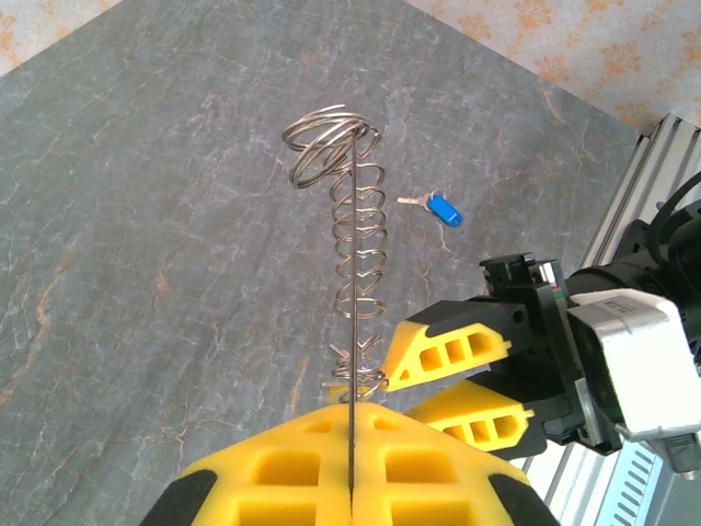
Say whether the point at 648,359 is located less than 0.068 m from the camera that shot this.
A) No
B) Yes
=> A)
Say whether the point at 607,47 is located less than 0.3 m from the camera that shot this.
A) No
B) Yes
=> A)
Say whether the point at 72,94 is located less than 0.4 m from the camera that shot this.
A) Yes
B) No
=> B)
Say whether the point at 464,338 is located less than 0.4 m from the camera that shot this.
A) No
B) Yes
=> B)
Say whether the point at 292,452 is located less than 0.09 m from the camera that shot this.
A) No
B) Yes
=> B)
